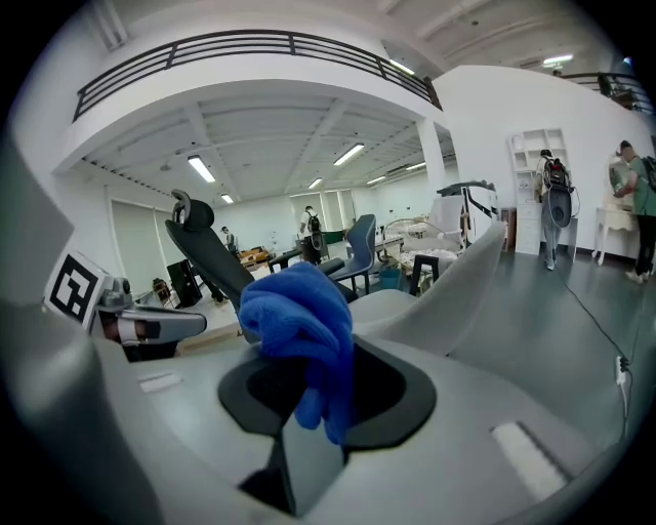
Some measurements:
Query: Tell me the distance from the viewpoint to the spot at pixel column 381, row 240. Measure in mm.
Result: 1817 mm.
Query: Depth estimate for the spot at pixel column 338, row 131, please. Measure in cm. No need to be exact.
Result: 255 cm.
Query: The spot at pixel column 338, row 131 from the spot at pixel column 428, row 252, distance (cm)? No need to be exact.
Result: 296 cm.
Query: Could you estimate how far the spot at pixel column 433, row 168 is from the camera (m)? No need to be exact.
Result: 2.09 m.
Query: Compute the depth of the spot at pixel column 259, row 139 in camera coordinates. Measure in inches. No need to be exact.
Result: 83 in.
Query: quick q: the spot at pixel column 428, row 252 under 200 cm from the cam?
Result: Yes.
